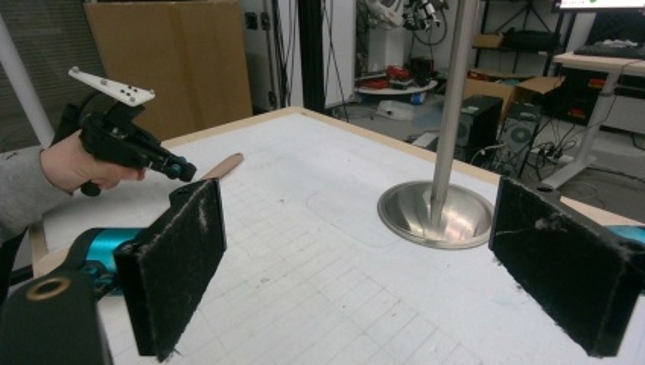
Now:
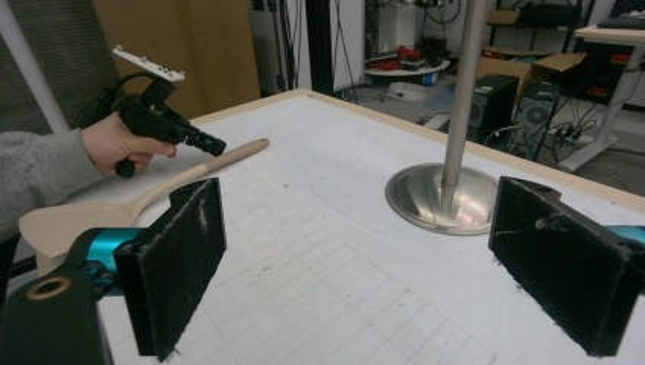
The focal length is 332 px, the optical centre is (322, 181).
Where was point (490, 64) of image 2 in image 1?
[476, 85]
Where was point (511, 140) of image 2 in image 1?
[496, 159]
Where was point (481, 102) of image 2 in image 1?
[467, 122]
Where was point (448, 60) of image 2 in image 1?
[435, 80]
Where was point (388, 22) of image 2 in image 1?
[378, 42]
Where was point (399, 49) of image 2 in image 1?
[388, 69]
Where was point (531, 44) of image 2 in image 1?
[514, 67]
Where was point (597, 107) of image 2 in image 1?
[576, 128]
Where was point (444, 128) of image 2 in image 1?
[432, 146]
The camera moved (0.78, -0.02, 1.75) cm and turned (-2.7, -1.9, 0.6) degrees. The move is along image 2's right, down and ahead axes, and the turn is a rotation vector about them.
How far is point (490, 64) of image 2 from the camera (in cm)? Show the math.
Same point in image 1: (476, 85)
Lens distortion: small
Without the rotation = (476, 85) rotated by (2.7, 1.9, -0.6) degrees = (491, 64)
Parallax in x = 491 − 490 = 1 px, too small to triangulate
Estimated depth ≈ 230.4 cm
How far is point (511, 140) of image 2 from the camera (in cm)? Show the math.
Same point in image 1: (496, 159)
Lens distortion: small
Without the rotation = (496, 159) rotated by (2.7, 1.9, -0.6) degrees = (511, 141)
Parallax in y = 141 − 140 = 1 px, too small to triangulate
Estimated depth ≈ 163.0 cm
